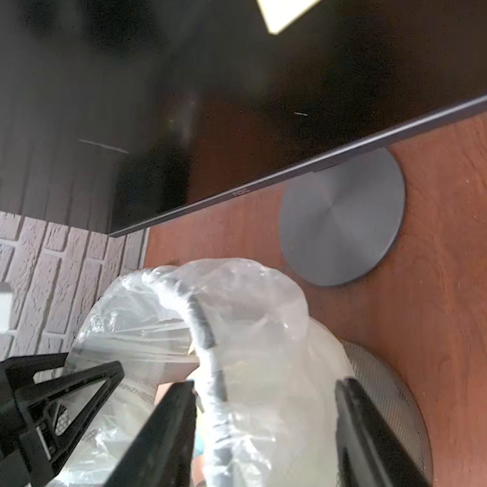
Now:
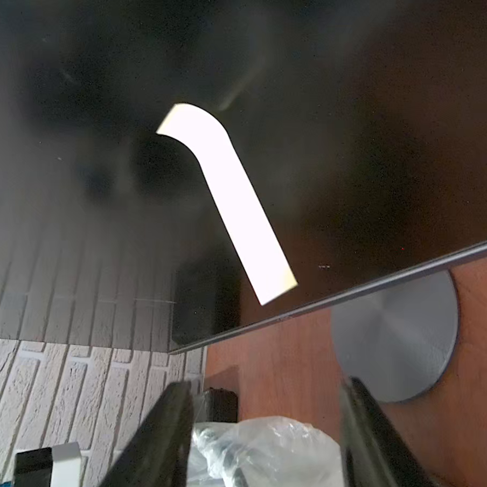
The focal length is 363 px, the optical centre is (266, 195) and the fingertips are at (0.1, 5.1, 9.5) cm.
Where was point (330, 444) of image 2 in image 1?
[289, 282]
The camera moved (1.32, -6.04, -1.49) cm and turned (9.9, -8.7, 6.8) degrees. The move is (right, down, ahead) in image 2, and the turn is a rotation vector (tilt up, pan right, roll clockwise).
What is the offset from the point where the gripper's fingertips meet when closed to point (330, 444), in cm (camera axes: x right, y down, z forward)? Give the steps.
In image 1: (289, 282)
Lens distortion: small, but non-square pixels can throw off triangulation
Estimated depth ≈ 22.8 cm
Right of the camera ≈ 4.1 cm
Down from the camera ≈ 14.6 cm
From the fingertips = (right, down, depth) − fingertips = (4.1, 14.6, 22.8) − (0.1, 5.1, 9.5) = (4.0, 9.5, 13.3) cm
Between the fingers? no
